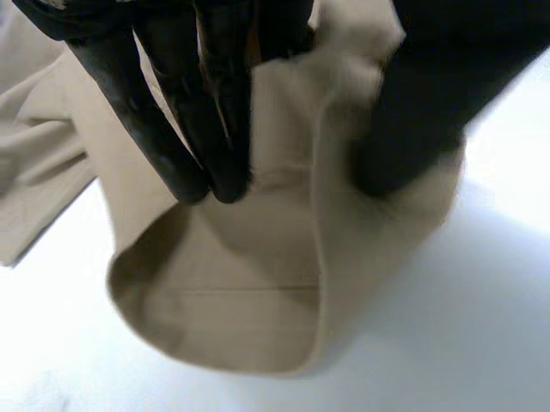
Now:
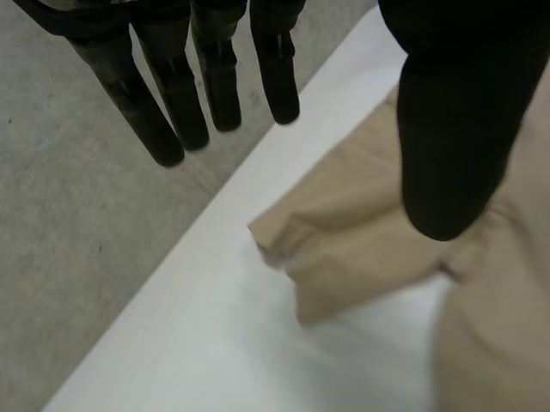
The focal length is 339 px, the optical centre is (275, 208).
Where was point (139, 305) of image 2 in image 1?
out of view
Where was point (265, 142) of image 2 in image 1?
out of view
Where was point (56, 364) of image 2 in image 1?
out of view
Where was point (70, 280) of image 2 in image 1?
out of view
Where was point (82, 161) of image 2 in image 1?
out of view
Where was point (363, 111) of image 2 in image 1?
out of view
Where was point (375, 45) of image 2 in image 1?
out of view
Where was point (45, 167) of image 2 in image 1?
out of view
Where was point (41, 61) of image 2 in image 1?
out of view
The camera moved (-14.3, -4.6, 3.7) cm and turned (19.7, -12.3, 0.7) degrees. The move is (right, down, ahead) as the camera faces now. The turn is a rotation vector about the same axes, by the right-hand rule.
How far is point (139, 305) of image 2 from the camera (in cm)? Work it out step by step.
In image 1: out of view, so can't triangulate
Estimated depth ≈ 56.0 cm
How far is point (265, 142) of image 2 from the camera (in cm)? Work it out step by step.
In image 1: out of view, so can't triangulate
Estimated depth ≈ 69.6 cm
